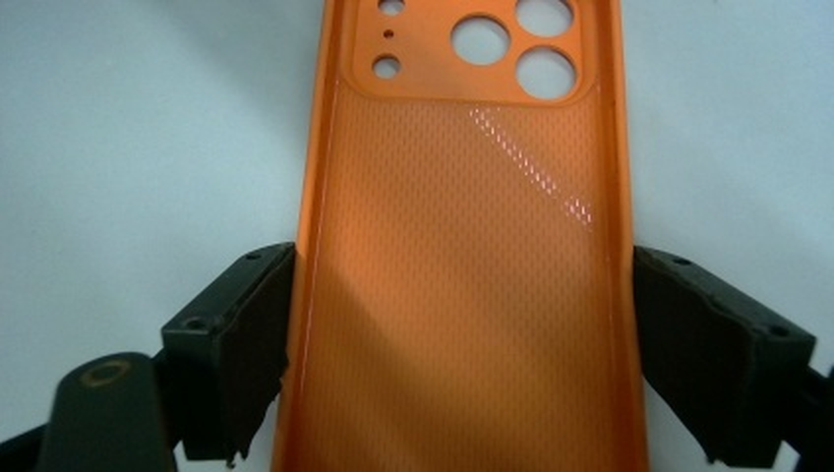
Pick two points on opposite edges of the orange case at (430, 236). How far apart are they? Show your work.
Real size: about 6.7 cm
Opposite edges: (299, 236), (630, 236)
Size in pixels = 630 - 299 = 331 px
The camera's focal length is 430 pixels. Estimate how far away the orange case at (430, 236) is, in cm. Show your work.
Distance from the camera = focal length * real size / size in pixels = 430 * 6.7 / 331 = 8.7 cm
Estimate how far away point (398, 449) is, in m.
0.081
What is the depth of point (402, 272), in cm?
8.9
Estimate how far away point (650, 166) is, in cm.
11.1
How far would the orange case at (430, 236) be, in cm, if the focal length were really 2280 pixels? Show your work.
Distance from the camera = focal length * real size / size in pixels = 2280 * 6.7 / 331 = 46.2 cm
